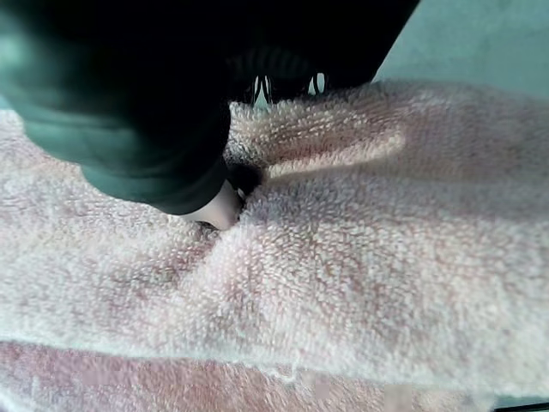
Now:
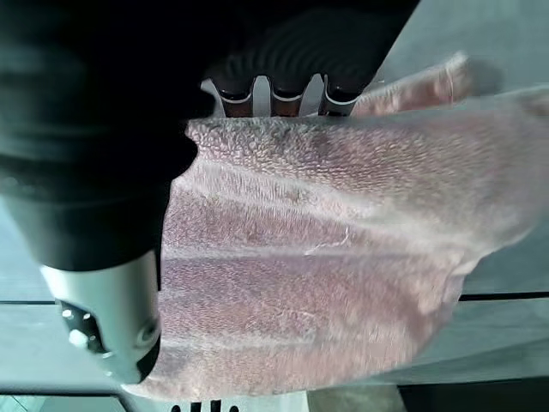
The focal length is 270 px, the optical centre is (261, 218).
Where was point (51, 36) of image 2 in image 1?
on the gripper
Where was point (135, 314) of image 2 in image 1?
on the gripper
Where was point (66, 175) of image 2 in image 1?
on the gripper
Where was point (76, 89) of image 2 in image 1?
on the gripper
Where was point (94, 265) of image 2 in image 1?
on the gripper
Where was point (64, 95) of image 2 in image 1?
on the gripper
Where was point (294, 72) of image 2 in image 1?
on the gripper
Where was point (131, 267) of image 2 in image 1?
on the gripper
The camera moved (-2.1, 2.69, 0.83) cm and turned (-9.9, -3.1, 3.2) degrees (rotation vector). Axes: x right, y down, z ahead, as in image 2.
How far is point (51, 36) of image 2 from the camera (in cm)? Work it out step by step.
In image 1: it moves with the camera, so can't triangulate
Estimated depth ~ 3.9 cm
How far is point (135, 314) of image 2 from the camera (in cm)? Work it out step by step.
In image 1: it moves with the camera, so can't triangulate
Estimated depth ~ 7.6 cm
